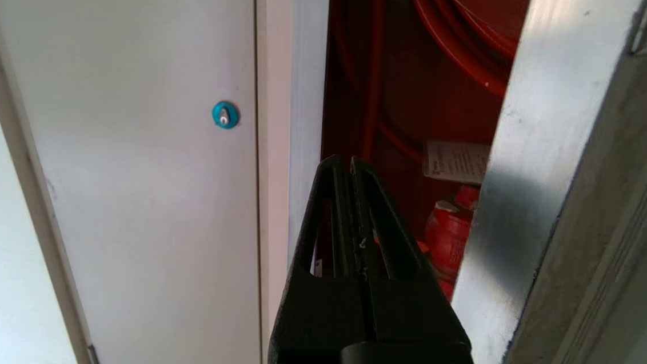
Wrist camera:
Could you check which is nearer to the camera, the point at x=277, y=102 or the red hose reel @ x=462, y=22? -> Looks like the red hose reel @ x=462, y=22.
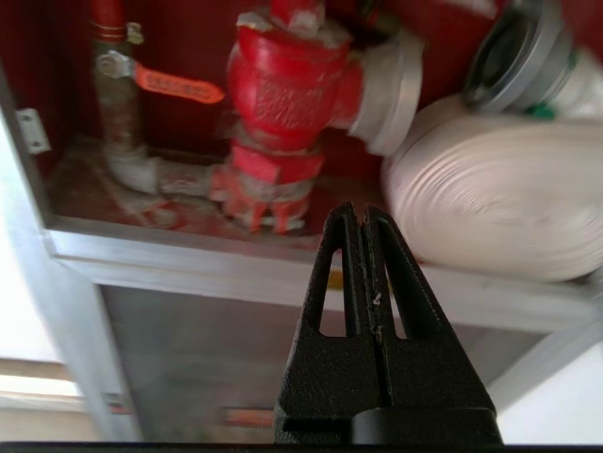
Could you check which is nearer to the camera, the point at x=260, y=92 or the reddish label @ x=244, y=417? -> Looks like the point at x=260, y=92.
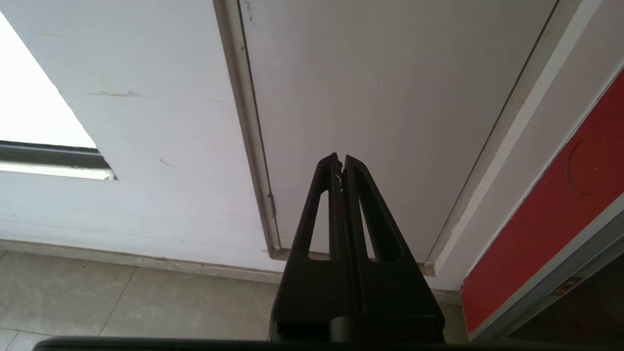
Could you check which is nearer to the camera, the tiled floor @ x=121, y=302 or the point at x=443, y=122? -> Looks like the point at x=443, y=122.
